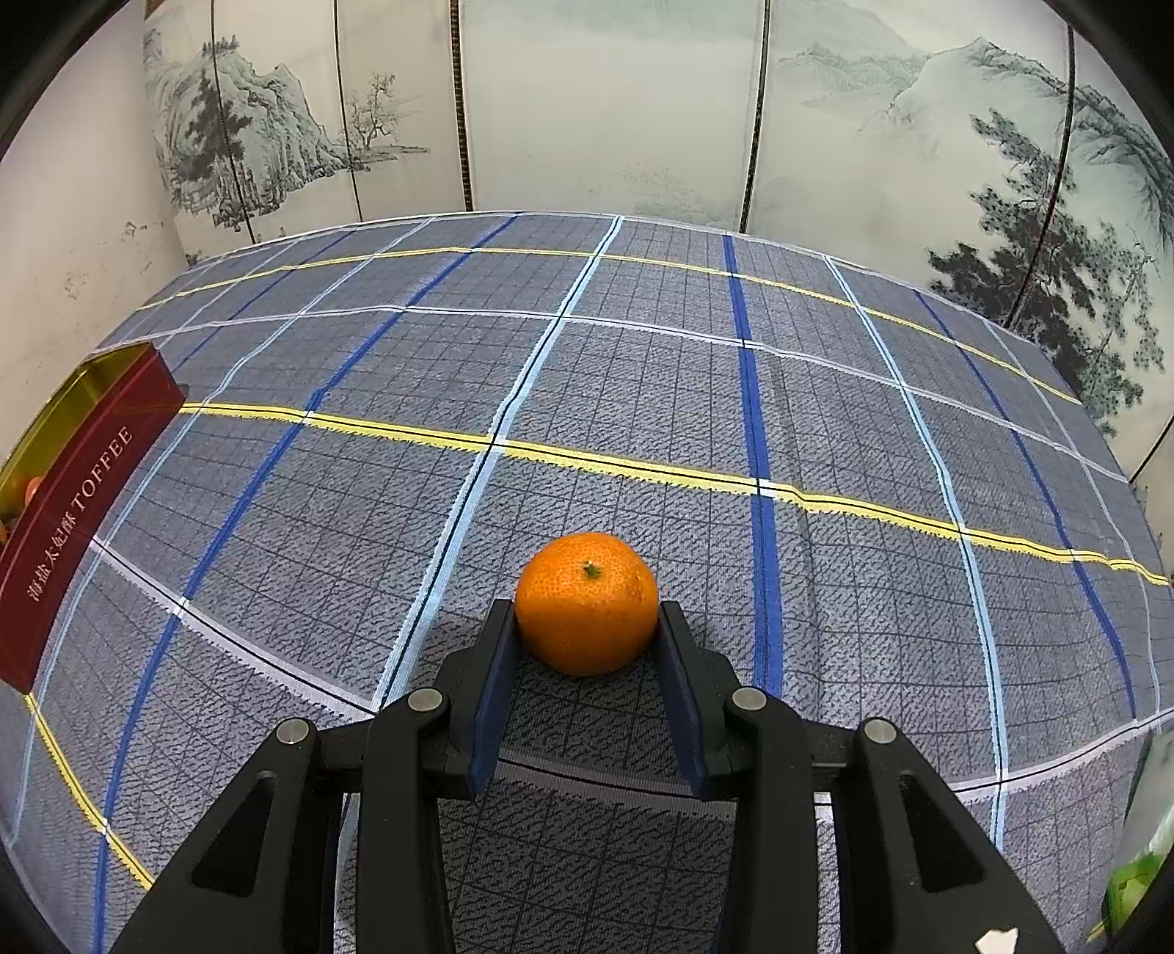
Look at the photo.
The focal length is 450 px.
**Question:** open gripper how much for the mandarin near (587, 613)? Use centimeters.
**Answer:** 3.6

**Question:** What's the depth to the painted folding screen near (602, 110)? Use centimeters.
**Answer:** 51.8

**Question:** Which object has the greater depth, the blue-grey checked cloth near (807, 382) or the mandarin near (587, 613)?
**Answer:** blue-grey checked cloth

